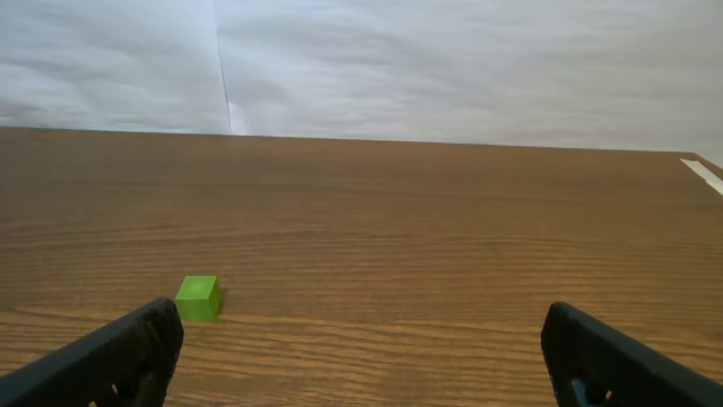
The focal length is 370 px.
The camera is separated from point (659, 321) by 0.317 metres.
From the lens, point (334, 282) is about 0.347 metres away.
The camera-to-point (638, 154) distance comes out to 0.618 metres.
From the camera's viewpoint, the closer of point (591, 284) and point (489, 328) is point (489, 328).
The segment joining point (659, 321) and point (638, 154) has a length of 0.413 metres.
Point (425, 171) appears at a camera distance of 0.543 metres.
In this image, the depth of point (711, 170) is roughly 0.574 metres.
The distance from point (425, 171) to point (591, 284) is 0.261 metres.
